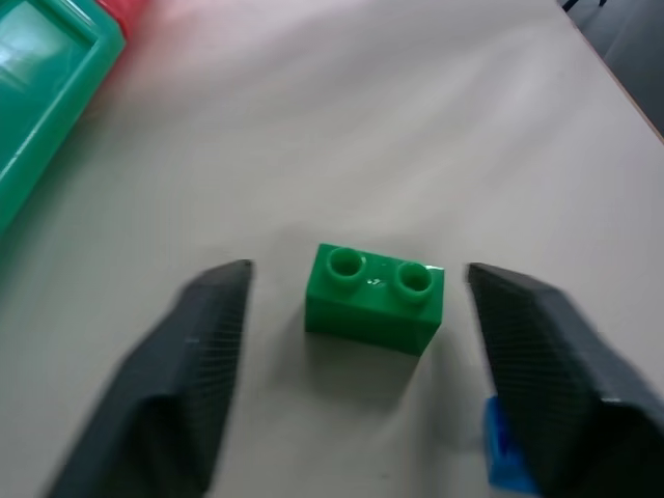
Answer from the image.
(1) The gripper is over the blue block at (499, 453) and must go to the green block at (367, 298). Which way across the image should it move, left or right?
Solution: left
(2) Trimming a strip off just one side edge, which side, right or left, would you crop to cut out the green block at (367, 298) but keep the blue block at (499, 453)?
Solution: left
